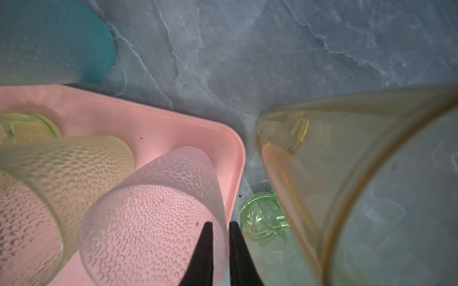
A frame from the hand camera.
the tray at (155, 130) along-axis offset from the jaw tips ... 0.09 m
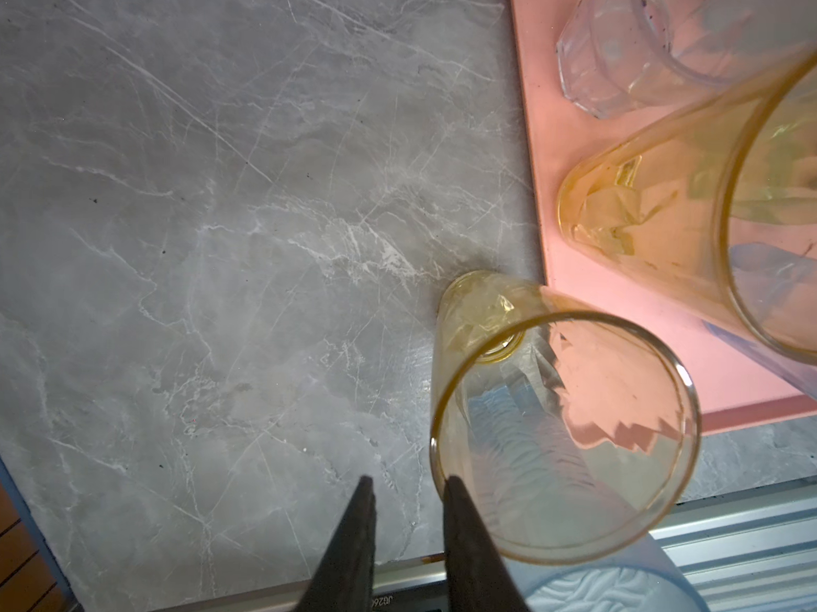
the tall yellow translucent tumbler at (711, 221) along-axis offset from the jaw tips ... 0.03 m
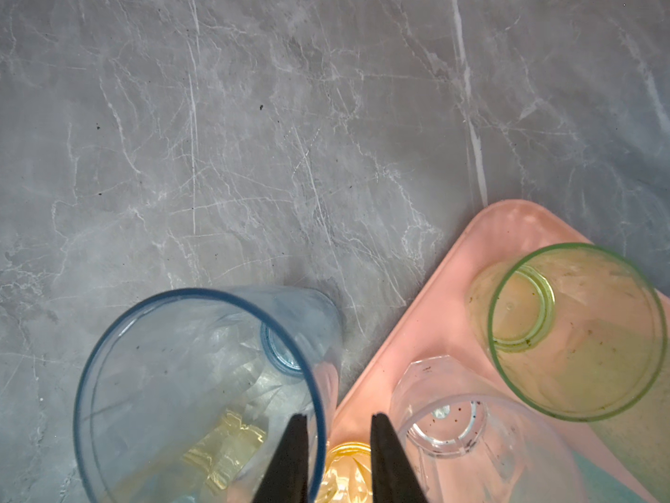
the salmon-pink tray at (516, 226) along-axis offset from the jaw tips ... 0.14 m
